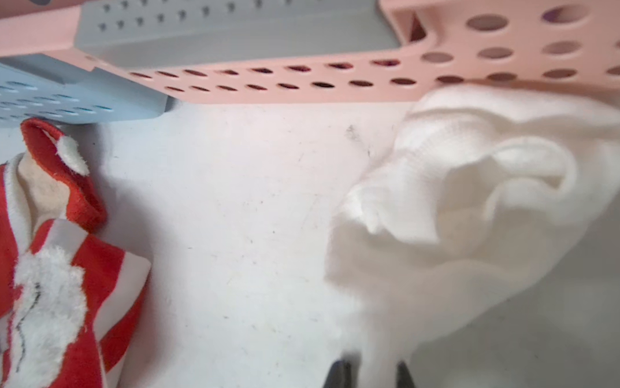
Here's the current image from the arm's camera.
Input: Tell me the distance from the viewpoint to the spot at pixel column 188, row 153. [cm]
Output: About 19.7cm
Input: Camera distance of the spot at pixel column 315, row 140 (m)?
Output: About 0.160m
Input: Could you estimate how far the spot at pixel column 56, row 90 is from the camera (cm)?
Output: About 17.0cm
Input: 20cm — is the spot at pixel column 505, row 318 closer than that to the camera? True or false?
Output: True
